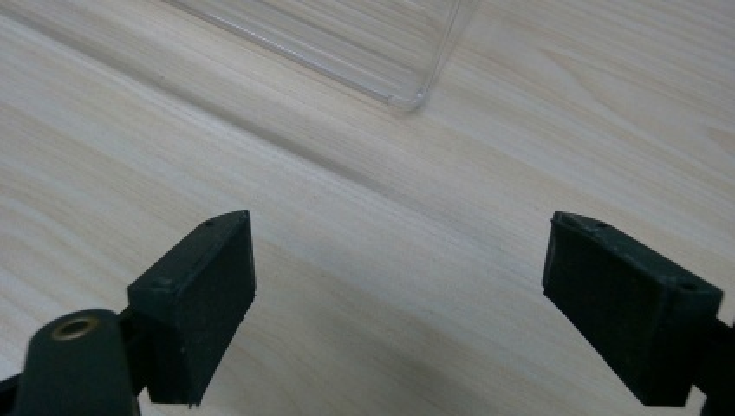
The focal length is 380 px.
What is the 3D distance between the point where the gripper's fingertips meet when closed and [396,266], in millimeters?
31

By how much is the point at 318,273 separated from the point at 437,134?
7.9 cm

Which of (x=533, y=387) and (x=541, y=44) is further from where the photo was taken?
(x=541, y=44)

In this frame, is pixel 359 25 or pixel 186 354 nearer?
pixel 186 354

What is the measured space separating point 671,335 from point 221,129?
154 millimetres

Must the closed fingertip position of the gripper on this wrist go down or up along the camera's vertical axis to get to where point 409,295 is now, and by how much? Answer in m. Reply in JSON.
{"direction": "down", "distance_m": 0.025}

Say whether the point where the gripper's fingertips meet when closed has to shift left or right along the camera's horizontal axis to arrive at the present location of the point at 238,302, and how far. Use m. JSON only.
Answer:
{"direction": "left", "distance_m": 0.038}

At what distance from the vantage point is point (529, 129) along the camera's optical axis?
170 millimetres

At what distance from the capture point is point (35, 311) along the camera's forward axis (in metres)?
0.121

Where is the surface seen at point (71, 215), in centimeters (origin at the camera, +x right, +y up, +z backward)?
(-10.6, -0.3, -13.4)

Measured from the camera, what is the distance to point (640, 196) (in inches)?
6.39

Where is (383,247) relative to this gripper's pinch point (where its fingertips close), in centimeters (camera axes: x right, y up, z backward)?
(-0.2, -0.8, -2.9)

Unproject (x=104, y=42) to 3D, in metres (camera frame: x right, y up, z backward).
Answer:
(-0.116, 0.073, -0.165)

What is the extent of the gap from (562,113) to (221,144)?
0.154 meters

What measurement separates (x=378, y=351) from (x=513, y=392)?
0.048 meters

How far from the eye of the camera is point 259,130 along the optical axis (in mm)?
156

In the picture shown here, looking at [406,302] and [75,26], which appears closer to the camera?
[406,302]

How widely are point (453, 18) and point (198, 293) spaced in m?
0.185

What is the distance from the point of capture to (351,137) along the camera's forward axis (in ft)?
0.521

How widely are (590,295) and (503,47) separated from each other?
14.7 centimetres

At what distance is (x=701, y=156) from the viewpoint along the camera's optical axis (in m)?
0.174

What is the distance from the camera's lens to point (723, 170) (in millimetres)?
173

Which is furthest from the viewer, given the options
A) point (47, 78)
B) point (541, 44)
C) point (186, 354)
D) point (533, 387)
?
point (541, 44)

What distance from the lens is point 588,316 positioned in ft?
0.274

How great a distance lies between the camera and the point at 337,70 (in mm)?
172

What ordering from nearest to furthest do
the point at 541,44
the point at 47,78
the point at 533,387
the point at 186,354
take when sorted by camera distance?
the point at 186,354 → the point at 533,387 → the point at 47,78 → the point at 541,44

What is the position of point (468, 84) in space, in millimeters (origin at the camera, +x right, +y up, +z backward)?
(48, 58, -177)
